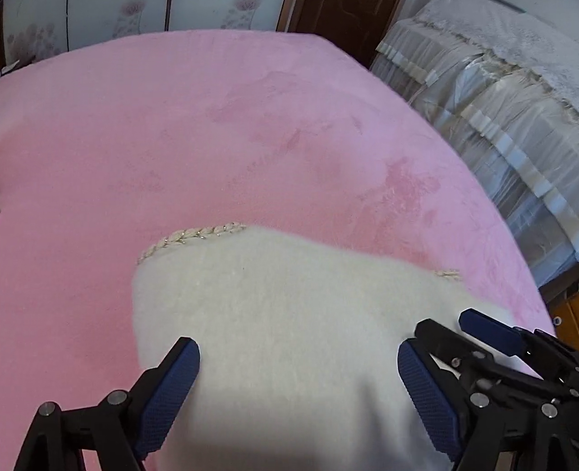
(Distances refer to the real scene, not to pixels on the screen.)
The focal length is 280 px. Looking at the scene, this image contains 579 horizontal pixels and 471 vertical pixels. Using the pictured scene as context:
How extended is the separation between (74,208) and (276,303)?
0.921 ft

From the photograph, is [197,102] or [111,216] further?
[197,102]

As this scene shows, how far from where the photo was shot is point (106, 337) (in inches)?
7.16

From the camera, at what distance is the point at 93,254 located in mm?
234

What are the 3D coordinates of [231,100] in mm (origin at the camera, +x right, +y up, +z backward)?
(-108, 256, -471)

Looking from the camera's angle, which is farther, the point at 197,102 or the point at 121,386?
the point at 197,102

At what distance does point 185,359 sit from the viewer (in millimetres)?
101

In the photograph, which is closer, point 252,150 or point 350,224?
point 350,224

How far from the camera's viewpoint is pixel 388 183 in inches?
15.11

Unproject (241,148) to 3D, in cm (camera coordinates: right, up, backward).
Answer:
(-6.7, 12.2, -37.4)

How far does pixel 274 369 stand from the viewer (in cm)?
14.4

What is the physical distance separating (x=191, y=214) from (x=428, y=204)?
12.70 inches

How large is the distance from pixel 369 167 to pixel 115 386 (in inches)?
16.20

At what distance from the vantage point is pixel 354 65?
2.596ft

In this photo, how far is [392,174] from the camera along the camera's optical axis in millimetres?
400

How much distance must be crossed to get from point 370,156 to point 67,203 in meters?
0.442

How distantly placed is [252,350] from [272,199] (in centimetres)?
20.1

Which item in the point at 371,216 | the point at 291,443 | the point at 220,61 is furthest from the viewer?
the point at 220,61

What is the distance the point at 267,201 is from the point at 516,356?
0.286 metres

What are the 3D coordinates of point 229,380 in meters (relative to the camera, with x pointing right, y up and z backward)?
(-0.034, -0.078, -0.135)

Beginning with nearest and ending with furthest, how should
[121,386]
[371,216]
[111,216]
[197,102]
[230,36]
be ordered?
[121,386]
[111,216]
[371,216]
[197,102]
[230,36]

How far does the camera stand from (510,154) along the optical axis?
2.261ft

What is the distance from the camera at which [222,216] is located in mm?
292
